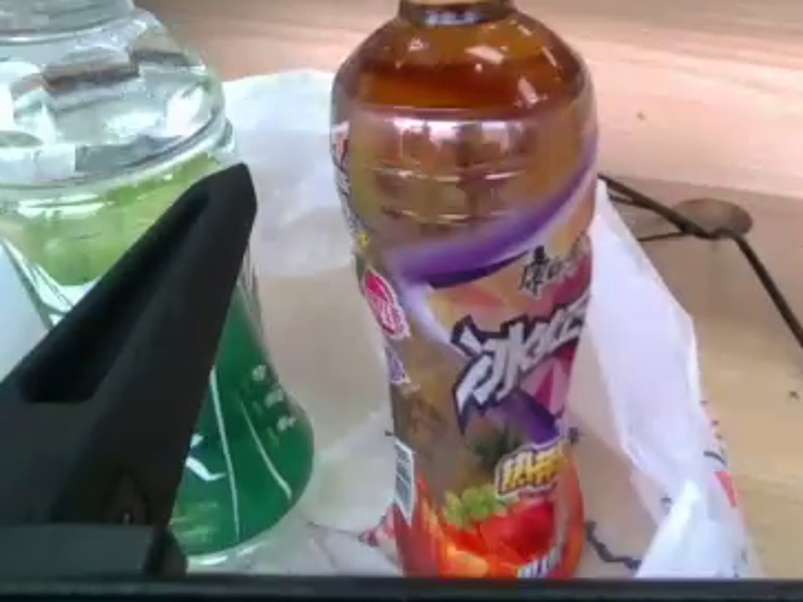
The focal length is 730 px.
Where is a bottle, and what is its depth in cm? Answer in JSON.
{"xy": [463, 100], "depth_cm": 14.4}
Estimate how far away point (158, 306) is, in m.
0.087
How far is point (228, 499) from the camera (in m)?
0.235
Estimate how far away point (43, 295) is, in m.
0.192
